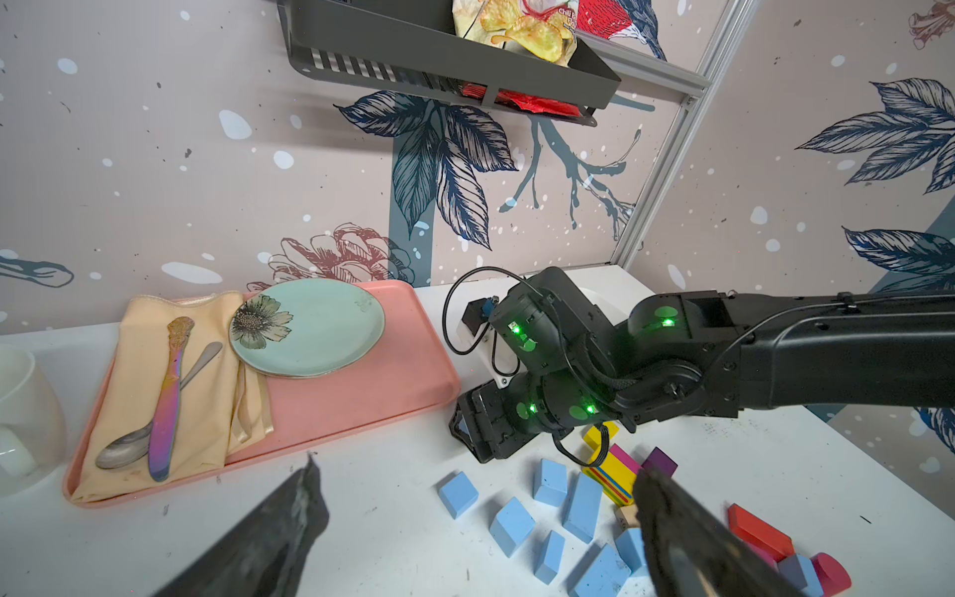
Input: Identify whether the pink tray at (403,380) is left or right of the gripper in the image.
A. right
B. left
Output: B. left
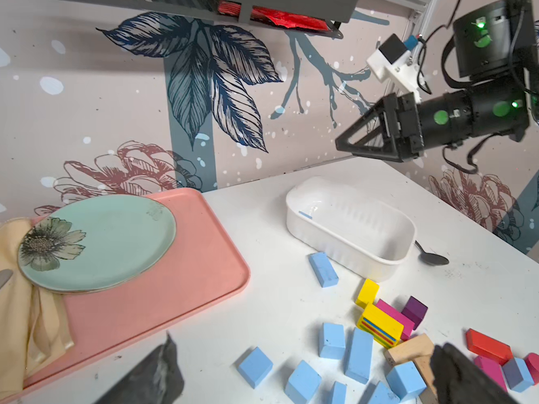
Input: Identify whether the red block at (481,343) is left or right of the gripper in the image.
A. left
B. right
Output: B. right
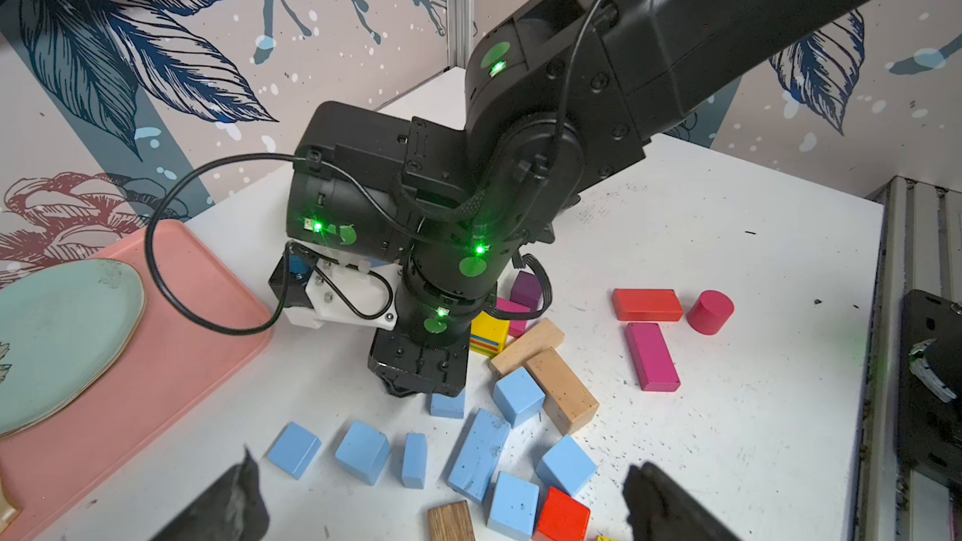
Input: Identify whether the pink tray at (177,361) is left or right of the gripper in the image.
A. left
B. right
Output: A. left
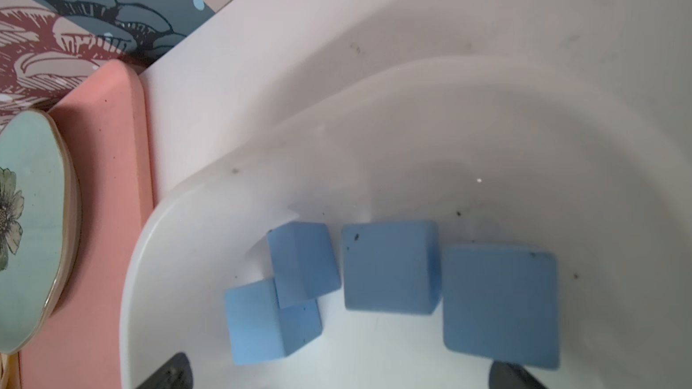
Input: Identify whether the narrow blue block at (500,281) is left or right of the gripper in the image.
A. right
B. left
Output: A. right
